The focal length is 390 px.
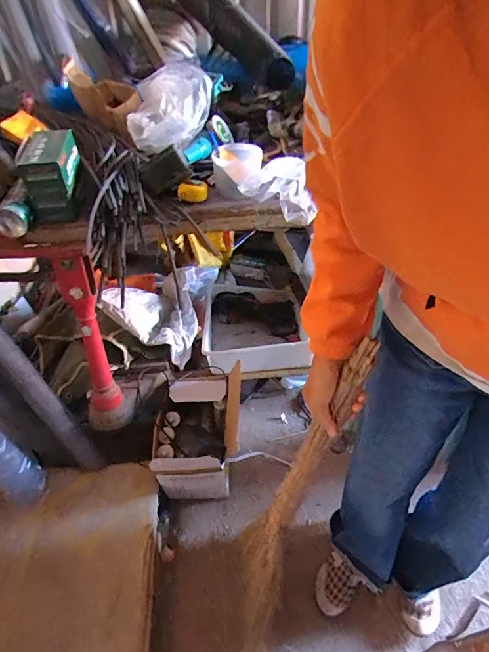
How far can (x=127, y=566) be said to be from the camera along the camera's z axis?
0.937 meters

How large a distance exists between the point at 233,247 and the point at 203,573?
1417 mm

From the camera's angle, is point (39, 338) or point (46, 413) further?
point (39, 338)

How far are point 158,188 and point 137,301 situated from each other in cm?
55.0

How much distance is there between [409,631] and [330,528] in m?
0.279

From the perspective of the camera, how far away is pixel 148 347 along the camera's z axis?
3.971ft

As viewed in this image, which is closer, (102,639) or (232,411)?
(102,639)

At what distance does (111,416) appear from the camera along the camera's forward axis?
1.056 m

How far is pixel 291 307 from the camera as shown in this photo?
1.595 metres

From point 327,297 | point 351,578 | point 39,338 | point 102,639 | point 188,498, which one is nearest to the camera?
point 327,297

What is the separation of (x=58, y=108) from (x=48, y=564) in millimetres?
1254

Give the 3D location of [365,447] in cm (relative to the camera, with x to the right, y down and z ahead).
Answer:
(21.6, 21.7, 69.0)

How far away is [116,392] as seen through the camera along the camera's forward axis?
1060 mm

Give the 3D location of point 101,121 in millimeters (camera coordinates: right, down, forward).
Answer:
(-351, -499, 950)

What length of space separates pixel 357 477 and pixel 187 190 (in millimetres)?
712

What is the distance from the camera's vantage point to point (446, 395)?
56.3cm

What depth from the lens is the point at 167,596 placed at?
985mm

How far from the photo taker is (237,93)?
125.9 centimetres

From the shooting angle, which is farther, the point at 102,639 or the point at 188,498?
the point at 188,498

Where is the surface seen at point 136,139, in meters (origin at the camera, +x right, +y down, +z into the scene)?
(-0.269, -0.463, 0.966)

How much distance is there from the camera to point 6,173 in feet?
2.761

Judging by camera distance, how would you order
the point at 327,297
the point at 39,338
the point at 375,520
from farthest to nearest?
1. the point at 39,338
2. the point at 375,520
3. the point at 327,297

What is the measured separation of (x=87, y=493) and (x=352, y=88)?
113.4 cm
